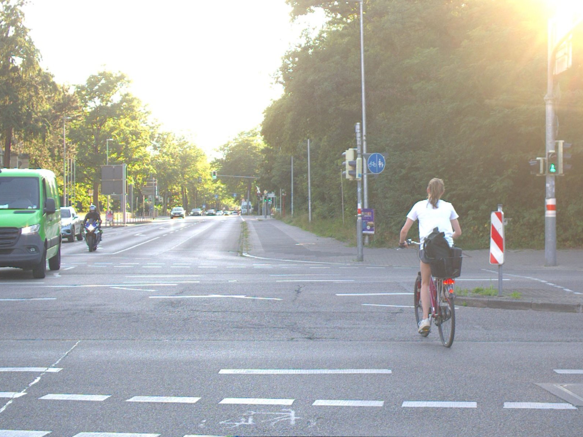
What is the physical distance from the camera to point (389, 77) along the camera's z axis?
155 ft

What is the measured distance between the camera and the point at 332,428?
859cm

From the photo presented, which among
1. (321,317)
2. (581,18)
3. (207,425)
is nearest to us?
(207,425)

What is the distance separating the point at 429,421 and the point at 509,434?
75 centimetres

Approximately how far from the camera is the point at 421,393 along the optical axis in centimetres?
1007

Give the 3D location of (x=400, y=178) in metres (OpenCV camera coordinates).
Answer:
(3.72, -1.35, 42.63)

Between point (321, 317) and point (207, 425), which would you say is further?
point (321, 317)

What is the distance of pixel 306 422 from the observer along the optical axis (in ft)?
29.0

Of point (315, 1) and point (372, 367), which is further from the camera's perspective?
point (315, 1)

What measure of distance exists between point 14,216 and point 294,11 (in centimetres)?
2655

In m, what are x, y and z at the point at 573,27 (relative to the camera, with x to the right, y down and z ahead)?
(7.10, -4.79, 31.40)

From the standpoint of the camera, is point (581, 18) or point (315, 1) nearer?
point (581, 18)

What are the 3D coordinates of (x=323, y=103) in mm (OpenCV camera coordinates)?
(1212, -4292, 47119)

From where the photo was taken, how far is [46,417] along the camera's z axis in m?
9.14

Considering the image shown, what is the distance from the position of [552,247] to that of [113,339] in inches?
1010

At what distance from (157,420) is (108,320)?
7.57m

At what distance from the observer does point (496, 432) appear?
27.4 feet

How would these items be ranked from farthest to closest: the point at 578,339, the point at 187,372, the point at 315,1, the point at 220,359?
the point at 315,1
the point at 578,339
the point at 220,359
the point at 187,372

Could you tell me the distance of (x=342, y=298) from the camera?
19725mm

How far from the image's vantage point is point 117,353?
13.0m

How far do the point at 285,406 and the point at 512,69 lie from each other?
2867 centimetres

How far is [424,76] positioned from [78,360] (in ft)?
117

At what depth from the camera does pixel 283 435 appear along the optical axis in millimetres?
8334
